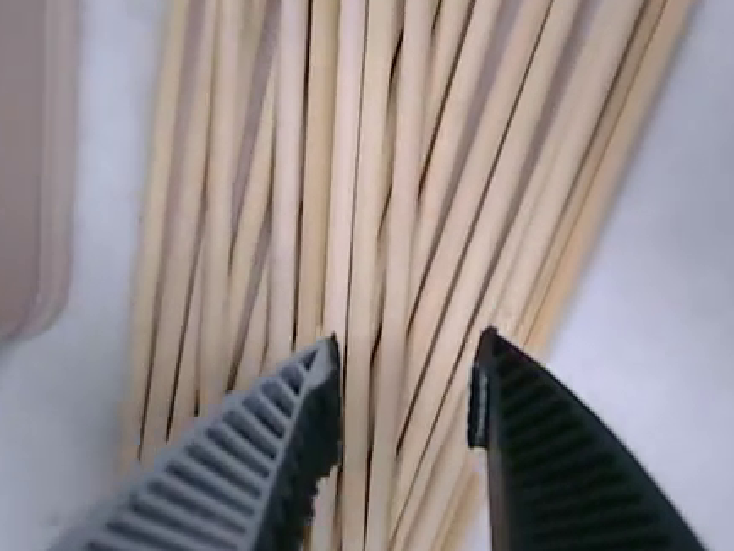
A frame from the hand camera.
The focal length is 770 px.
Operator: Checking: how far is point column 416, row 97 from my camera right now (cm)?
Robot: I'd estimate 15.6cm.
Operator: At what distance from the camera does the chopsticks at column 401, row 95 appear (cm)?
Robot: The chopsticks at column 401, row 95 sits about 15.7cm away.
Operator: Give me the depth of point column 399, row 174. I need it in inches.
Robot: Estimated at 6.3in.
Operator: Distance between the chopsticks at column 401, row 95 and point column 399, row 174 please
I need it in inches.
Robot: Looks like 0.7in.
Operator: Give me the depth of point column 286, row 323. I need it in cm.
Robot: 17.0cm from the camera.
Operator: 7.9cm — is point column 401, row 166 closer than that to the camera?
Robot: no
